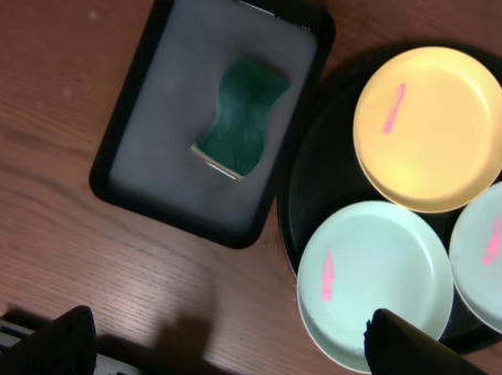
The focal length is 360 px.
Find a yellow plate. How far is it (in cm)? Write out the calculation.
Pixel: (432, 128)
Edges: (432, 48), (432, 211)
Apparent size = 211 - 48 = 163 px
Real size ≈ 18.5 cm
Depth = focal length × real size / apparent size = 360 × 18.5 / 163 = 40.9 cm
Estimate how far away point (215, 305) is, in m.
0.420
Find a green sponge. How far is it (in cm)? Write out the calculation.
Pixel: (231, 148)
Edges: (218, 169), (264, 66)
Apparent size = √((264 - 218)² + (169 - 66)²) = 113 px
Real size ≈ 12.0 cm
Depth = focal length × real size / apparent size = 360 × 12.0 / 113 = 38.2 cm
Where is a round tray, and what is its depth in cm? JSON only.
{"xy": [326, 184], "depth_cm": 41.8}
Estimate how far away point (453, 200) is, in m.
0.412
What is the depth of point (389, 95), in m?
0.412
